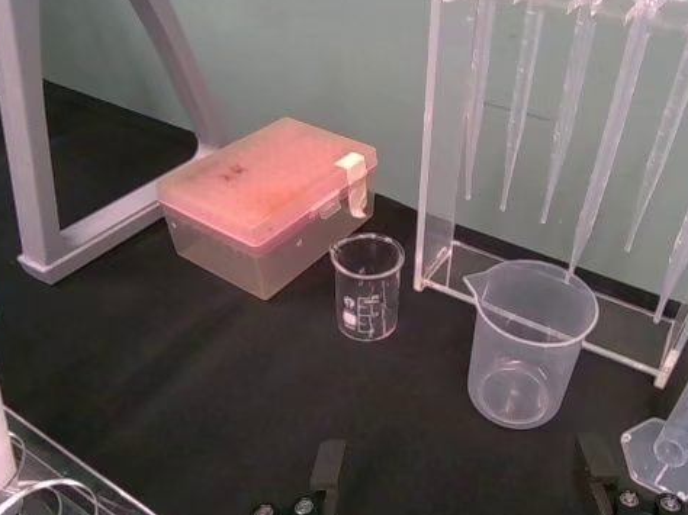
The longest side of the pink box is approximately one hundred thirty-nine millimetres.
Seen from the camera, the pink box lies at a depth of three hundred twenty-seven millimetres.
